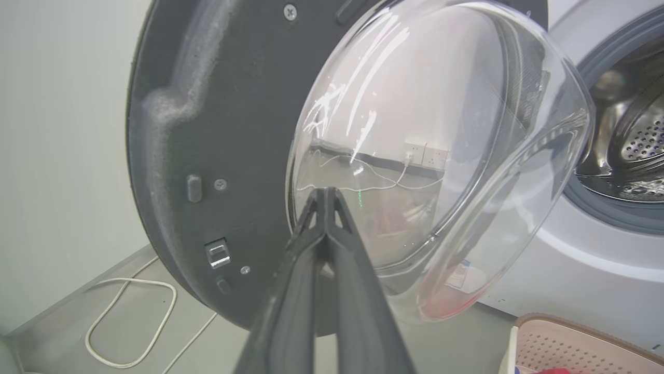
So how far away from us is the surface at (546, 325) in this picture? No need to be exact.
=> 17 in
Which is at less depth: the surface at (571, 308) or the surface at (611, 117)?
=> the surface at (611, 117)
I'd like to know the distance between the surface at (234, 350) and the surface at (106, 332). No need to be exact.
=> 15 in
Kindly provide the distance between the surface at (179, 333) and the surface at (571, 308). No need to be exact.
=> 35 in
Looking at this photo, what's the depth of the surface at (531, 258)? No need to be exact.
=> 19 in
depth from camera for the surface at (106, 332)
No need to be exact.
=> 25 in
